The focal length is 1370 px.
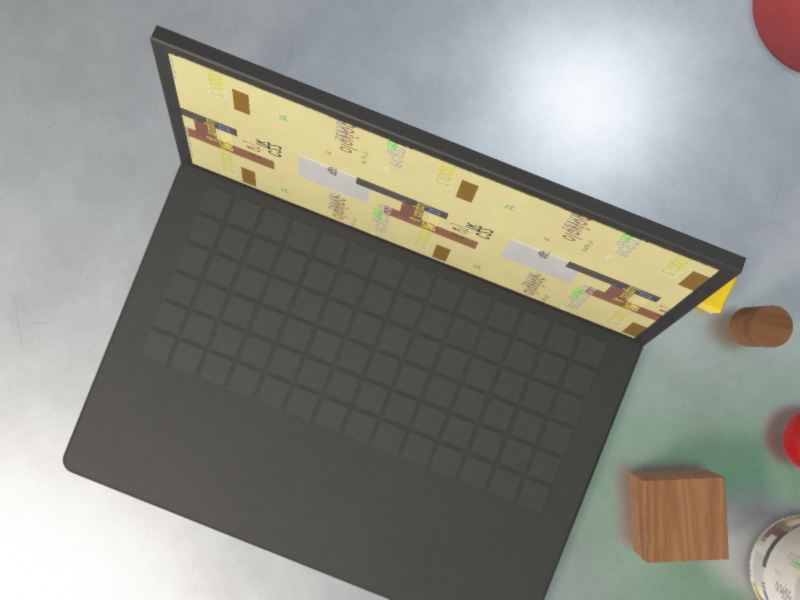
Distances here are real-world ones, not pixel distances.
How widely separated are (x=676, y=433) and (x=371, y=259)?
0.716 feet

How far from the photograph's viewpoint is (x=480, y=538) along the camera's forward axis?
0.835 meters

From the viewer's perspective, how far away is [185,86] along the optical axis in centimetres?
70.5

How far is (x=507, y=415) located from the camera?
83.6cm

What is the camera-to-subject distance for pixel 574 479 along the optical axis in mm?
836

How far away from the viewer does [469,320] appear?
0.839m

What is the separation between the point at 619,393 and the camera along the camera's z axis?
2.748 feet

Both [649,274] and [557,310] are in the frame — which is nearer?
[649,274]

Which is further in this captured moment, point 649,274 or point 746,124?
point 746,124

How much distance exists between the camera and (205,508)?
83.6 cm

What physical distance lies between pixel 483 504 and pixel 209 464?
0.556ft

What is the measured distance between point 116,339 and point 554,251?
0.283 metres

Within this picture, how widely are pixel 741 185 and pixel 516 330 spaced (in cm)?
16.9

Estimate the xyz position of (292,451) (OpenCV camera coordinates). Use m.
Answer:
(-0.066, 0.093, 0.837)

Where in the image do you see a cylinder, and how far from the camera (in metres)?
(761, 326), 0.797 metres

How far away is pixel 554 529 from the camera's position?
2.741 ft

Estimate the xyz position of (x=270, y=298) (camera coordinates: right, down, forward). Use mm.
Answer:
(-79, -1, 838)
